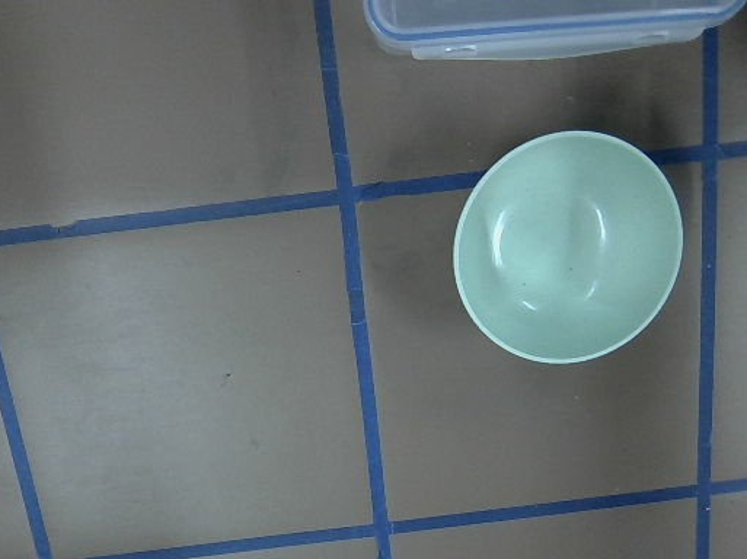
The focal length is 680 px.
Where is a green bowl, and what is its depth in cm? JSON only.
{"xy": [568, 245], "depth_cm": 44.4}
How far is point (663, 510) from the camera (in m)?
0.496
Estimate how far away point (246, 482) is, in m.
0.480
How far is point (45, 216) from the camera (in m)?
0.432
